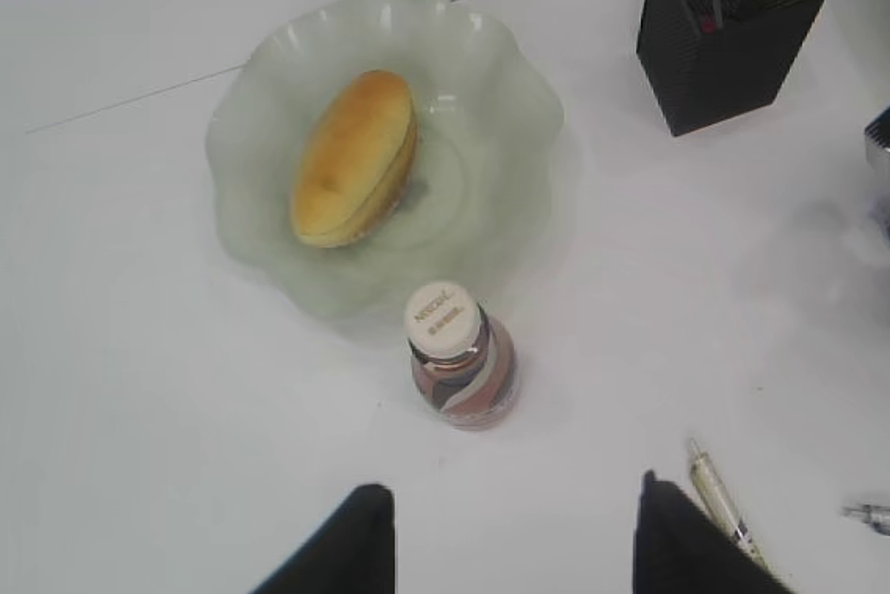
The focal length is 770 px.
Counting only the direction the gripper points, the pen holder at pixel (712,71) is ahead of the jaw tips by 15 in.
Only counting the approach direction, the plate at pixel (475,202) is forward of the fingertip plane by 16 in.
The lateral offset of the pen holder from the gripper fingertips is 5 in to the right.
Lining up the fingers on the bread means moving them 4 in to the left and 0 in up.
Along the gripper's pointing direction, the bread lies ahead of the fingertips by 14 in.
Lining my fingers up with the plate takes a sideways move of 1 in to the left.
